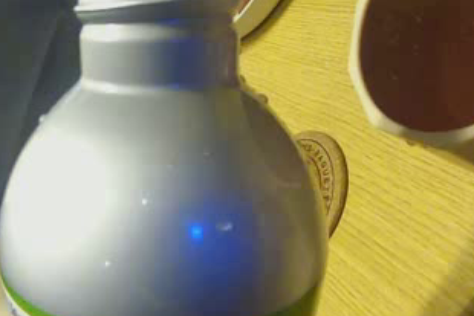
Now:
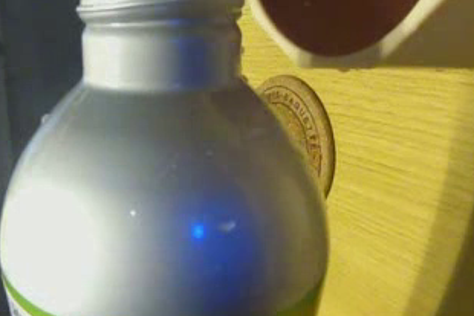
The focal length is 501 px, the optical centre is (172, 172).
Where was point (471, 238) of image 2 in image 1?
out of view
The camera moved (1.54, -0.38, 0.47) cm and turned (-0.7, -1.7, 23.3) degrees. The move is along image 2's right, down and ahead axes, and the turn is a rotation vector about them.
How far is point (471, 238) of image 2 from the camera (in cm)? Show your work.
Match in image 1: out of view, so can't triangulate
Depth ≈ 17.3 cm
